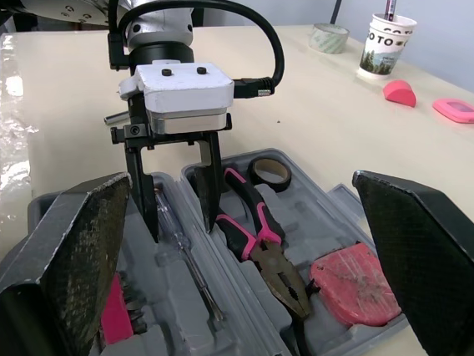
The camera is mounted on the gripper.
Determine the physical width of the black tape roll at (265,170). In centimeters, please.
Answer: 4.3 cm.
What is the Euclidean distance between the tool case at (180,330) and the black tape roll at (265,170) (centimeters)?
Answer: 17.7 cm.
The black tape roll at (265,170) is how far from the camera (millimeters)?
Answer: 326 mm.
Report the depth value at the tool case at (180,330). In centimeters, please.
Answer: 19.5 cm.
